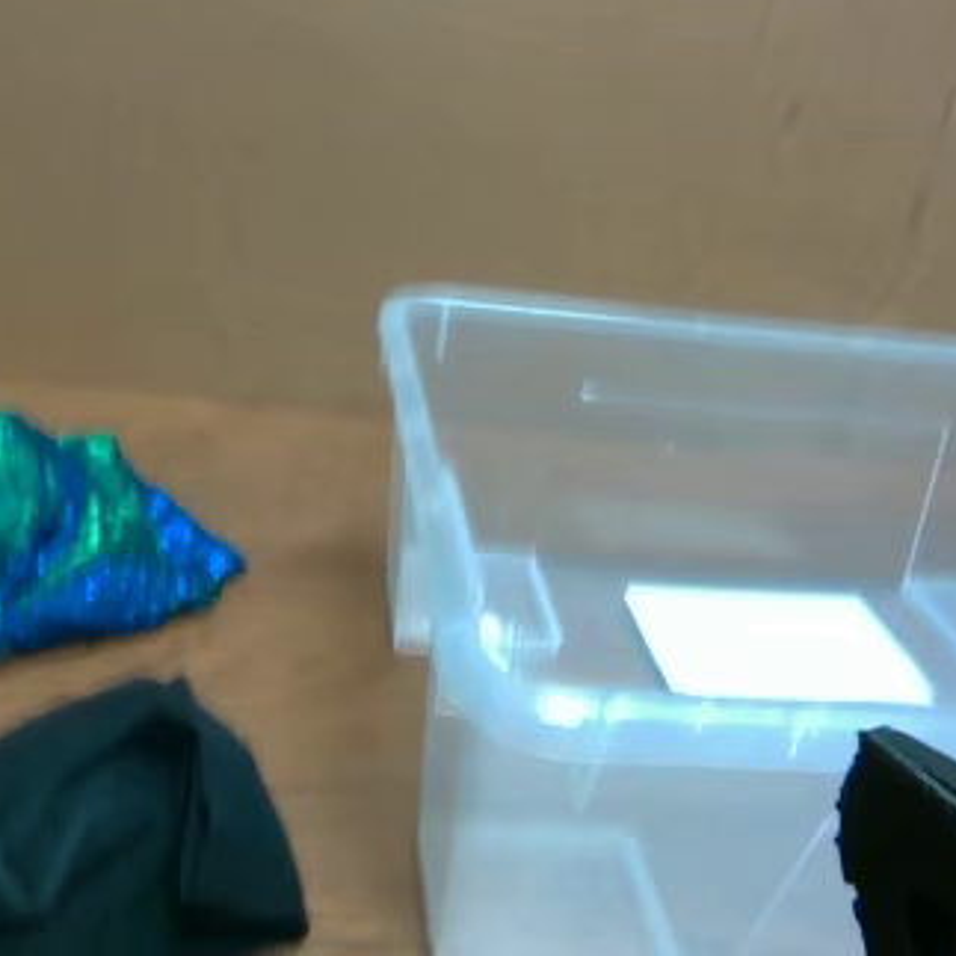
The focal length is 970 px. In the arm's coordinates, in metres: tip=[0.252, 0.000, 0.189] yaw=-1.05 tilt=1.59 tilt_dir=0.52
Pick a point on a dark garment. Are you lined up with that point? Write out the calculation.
Dark garment: at (105, 850)
Spot straight below the gripper: below the image
Error right in the image ~ -0.057 m
Error up in the image ~ 0.122 m
Image right, in the arm's axes = (cos(yaw), sin(yaw)) = (cos(-1.05), sin(-1.05)) = (0.498, -0.867)
Image up, in the arm's axes = (-sin(yaw), cos(yaw)) = (0.867, 0.498)
Move = error right * image right + error up * image up = -0.057 * (0.498, -0.867) + 0.122 * (0.867, 0.498) = (0.077, 0.110) m
Goal = tip + move = (0.252, 0.000) + (0.077, 0.110) = (0.329, 0.110) m
Length of the move = sqrt(0.077**2 + 0.110**2) = 0.134 m
Lined up (within 0.02 m)? 0.134 >= 0.02, so no
